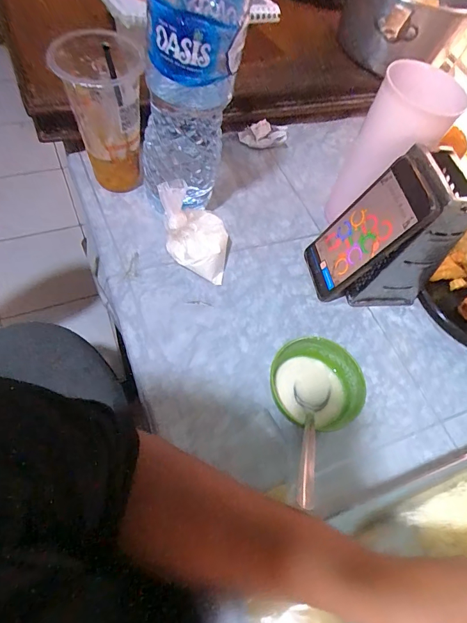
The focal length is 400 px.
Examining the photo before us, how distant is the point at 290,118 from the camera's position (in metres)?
0.63

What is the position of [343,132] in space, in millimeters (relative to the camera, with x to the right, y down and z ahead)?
(183, -298, 659)

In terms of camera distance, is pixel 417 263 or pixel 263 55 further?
pixel 263 55

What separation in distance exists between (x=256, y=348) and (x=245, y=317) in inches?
1.50

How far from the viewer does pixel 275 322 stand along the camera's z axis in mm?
461

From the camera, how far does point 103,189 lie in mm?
519

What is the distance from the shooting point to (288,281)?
1.614 ft

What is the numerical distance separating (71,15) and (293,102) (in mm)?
345

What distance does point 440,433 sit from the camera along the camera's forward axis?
1.386ft

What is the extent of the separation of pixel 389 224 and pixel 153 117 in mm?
272

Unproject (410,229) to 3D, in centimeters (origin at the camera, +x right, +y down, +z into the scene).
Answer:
(17.2, -8.0, 38.6)

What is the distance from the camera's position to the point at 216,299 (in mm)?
458

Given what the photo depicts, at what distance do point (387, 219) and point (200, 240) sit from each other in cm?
20.3

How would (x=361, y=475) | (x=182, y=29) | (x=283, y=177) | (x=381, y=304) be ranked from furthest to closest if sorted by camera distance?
(x=283, y=177), (x=381, y=304), (x=361, y=475), (x=182, y=29)

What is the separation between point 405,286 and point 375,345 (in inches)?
3.07

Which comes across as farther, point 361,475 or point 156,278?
point 156,278

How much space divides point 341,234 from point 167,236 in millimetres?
206

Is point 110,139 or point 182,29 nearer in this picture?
point 182,29

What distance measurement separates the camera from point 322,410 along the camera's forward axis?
1.295 feet

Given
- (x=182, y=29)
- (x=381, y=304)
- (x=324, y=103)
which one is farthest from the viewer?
(x=324, y=103)

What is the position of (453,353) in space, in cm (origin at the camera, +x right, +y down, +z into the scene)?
(27.0, 5.1, 48.4)

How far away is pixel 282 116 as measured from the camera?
2.050 feet

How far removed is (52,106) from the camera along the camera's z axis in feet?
1.55
